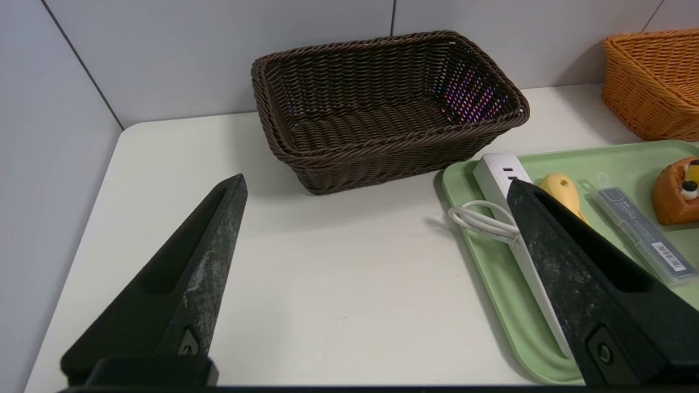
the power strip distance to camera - 0.415 metres
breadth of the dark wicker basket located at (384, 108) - 0.190 metres
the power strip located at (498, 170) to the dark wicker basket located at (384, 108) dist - 0.196 metres
